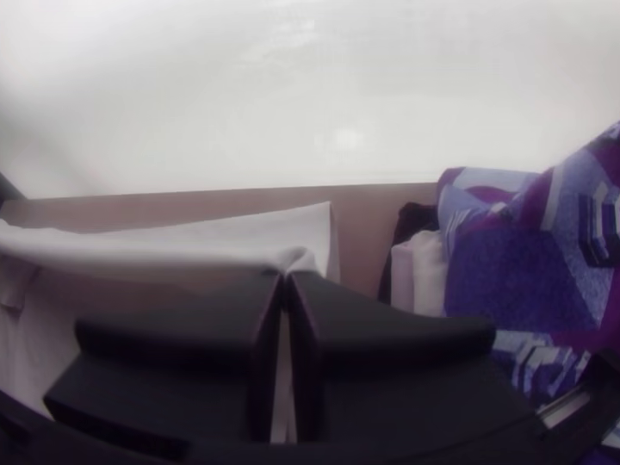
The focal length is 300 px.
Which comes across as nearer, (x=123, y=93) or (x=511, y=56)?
(x=511, y=56)

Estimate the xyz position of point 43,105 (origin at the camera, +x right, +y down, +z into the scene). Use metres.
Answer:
(-0.465, -0.207, 0.321)

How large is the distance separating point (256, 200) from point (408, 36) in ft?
0.699

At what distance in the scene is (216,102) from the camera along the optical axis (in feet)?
1.053

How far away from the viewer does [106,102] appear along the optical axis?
1.064 ft

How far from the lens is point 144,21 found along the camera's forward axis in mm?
220

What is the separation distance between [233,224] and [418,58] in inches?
9.40

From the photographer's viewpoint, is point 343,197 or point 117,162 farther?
point 117,162

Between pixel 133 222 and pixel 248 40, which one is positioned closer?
pixel 248 40

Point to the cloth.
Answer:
[219, 244]

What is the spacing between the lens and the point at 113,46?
24.4 centimetres

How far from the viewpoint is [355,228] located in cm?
22.5

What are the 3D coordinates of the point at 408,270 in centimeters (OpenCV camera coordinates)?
(5.1, 2.1, 14.7)

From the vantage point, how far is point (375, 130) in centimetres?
29.1

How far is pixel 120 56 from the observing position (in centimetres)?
25.8

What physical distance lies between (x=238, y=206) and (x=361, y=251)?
11.7 cm

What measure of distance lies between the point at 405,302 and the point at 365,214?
0.098 m

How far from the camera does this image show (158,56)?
0.860 ft
